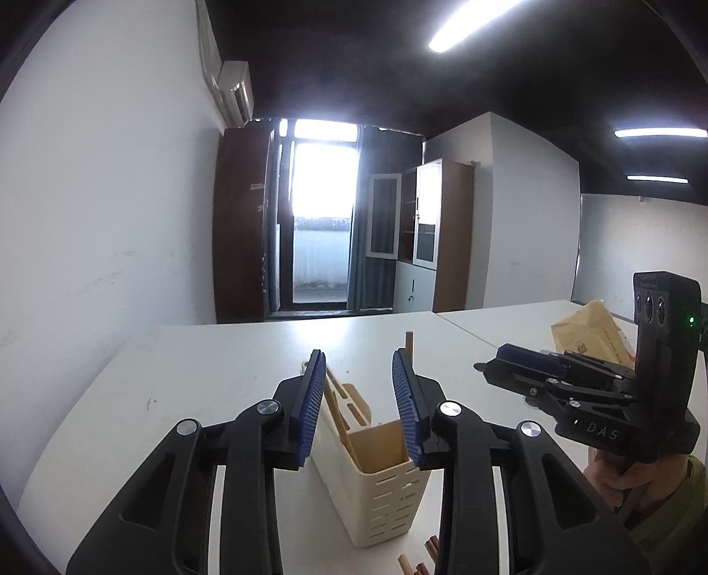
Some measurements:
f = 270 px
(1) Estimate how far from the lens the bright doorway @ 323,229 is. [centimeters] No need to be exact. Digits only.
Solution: 330
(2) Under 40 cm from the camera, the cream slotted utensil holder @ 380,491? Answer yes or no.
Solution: yes
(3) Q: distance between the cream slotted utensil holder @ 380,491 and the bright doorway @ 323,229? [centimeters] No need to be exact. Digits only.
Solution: 329
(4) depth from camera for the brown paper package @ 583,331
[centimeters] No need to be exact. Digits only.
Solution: 47
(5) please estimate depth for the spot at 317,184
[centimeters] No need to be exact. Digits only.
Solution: 312
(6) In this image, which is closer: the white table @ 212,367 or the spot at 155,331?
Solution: white table @ 212,367
